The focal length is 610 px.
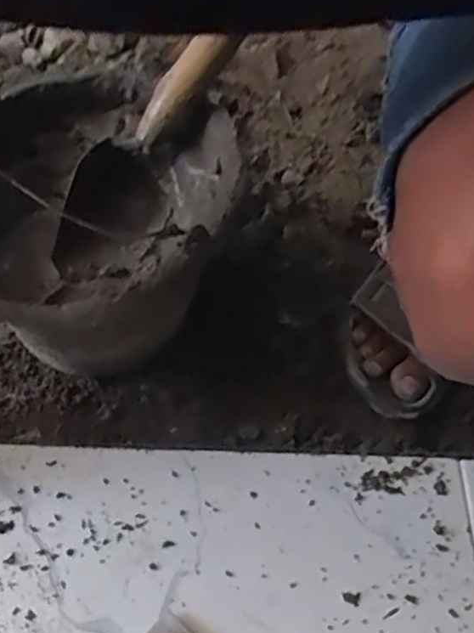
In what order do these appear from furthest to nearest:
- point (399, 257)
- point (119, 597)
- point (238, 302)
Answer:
point (238, 302) → point (119, 597) → point (399, 257)

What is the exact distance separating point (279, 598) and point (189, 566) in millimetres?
71

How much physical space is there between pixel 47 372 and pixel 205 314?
0.157 metres

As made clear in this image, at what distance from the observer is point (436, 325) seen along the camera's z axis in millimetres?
264

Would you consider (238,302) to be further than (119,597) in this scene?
Yes

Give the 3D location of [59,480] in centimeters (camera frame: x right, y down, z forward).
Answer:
(-14.0, 12.9, 45.1)

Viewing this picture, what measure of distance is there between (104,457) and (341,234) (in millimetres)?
344

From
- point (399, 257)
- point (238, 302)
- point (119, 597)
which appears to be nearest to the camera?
point (399, 257)

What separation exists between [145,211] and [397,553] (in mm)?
347

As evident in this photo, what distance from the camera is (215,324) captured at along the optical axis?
23.24 inches

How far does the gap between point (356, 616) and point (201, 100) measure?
0.413 metres

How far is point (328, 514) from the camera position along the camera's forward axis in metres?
0.467

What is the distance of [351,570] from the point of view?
0.443 meters

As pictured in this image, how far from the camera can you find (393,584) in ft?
1.447

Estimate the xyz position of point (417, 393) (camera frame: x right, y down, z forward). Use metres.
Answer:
(0.154, 0.074, 0.553)

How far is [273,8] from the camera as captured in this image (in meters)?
0.270

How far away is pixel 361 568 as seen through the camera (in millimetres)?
445

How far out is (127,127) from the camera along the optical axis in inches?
21.87

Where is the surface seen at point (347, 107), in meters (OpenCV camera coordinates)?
(0.115, -0.218, 0.788)

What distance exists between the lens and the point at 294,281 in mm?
632

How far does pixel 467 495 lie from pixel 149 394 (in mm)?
278

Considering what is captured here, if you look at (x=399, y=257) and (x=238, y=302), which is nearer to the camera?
(x=399, y=257)
